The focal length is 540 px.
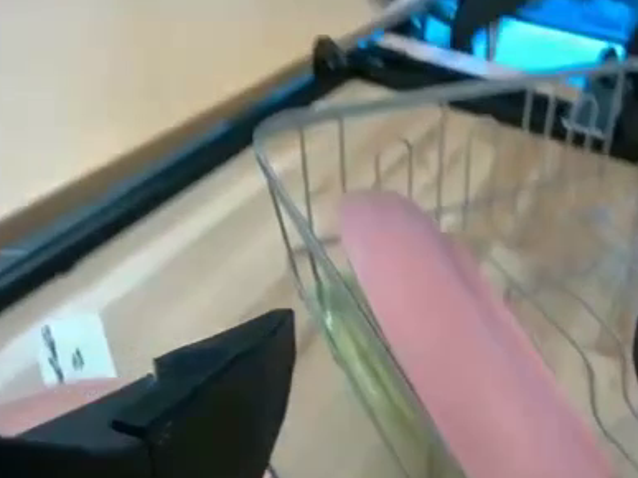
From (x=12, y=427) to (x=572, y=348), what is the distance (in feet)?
1.149

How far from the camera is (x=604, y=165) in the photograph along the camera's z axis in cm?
55.4

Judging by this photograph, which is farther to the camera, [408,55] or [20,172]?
[408,55]

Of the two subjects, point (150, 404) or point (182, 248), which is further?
point (182, 248)

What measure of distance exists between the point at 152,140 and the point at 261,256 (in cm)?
23.1

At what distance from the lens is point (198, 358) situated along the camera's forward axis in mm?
84

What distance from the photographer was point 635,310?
394 mm

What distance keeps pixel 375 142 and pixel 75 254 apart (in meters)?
0.312

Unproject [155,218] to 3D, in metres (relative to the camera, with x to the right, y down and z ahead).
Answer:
(-0.140, -0.018, 0.494)

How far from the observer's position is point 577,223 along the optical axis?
0.481 metres

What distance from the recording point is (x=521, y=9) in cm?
16.6

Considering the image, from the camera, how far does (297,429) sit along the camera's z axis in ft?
1.081

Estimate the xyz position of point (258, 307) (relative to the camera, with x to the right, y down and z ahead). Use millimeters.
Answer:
(-43, 51, 408)

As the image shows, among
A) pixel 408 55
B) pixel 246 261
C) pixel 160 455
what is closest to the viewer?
pixel 160 455

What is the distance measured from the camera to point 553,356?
363 millimetres

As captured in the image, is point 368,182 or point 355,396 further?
point 368,182

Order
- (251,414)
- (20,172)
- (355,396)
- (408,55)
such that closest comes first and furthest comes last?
(251,414), (355,396), (20,172), (408,55)

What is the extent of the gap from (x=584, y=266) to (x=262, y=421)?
0.418m

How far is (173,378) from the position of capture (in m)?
0.078

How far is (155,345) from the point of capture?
1.260ft

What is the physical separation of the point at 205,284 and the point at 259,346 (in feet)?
1.146

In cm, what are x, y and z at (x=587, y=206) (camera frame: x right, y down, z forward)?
(26.8, -3.2, 49.9)

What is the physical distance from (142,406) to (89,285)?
15.43 inches
